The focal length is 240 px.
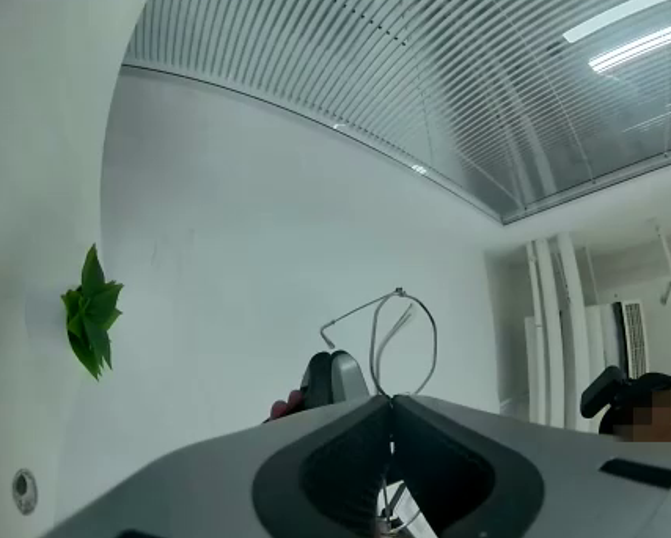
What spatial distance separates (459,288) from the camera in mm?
1232

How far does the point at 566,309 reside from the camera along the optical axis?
40.10 inches

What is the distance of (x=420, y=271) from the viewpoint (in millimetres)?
1090

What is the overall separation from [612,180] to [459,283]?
0.989m

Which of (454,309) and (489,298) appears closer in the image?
(454,309)

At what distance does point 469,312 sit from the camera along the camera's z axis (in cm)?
124.1

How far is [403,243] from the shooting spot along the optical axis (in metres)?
1.062

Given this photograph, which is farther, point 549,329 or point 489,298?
point 489,298

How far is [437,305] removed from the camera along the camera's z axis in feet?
3.648

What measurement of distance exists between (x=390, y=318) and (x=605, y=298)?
73.36 inches

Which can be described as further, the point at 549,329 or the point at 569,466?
the point at 549,329

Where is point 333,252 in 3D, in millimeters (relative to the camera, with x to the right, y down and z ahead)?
(-7, -61, 884)

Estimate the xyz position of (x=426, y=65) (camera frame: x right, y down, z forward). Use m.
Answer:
(0.190, -0.508, 0.452)

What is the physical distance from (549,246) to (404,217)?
1064mm

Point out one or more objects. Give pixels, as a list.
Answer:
- plant [90,313]

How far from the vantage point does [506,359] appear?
4.598 feet

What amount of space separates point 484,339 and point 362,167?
128.5 centimetres

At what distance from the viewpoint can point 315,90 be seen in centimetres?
56.5
